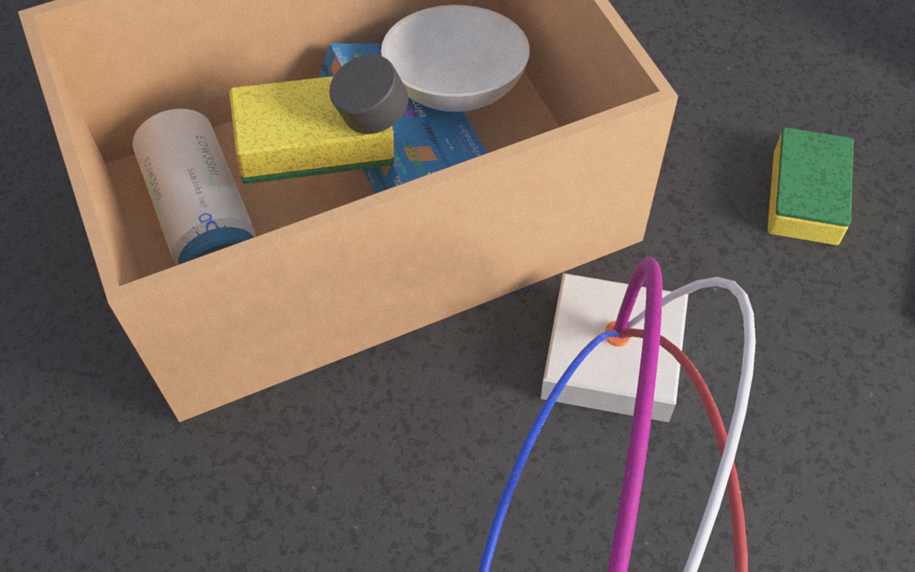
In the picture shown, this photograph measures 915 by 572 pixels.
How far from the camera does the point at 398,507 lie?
28.19 inches

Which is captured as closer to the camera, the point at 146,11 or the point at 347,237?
the point at 347,237

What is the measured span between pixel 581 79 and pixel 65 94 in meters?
0.381

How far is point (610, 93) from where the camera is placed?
0.761 metres

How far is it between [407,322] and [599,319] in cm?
14.2

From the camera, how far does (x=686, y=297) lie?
762 millimetres

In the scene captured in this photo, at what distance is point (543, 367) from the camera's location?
770 mm

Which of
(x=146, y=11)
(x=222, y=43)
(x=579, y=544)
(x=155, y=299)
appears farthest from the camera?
(x=222, y=43)

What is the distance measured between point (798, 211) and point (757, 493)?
22.3cm

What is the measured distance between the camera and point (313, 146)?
740 millimetres

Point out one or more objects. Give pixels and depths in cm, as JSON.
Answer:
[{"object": "jar", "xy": [190, 184], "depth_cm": 77.9}, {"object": "sponge", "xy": [299, 133], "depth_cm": 74.4}]

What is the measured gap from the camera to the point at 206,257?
0.622 metres

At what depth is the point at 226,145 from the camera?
2.886 ft

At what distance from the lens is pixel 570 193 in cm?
72.3

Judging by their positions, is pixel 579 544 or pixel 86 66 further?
pixel 86 66

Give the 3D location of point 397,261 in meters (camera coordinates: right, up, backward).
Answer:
(-0.041, 0.017, -0.700)

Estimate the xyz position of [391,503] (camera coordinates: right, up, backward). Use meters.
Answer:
(-0.046, -0.150, -0.718)

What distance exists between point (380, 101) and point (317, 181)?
162mm
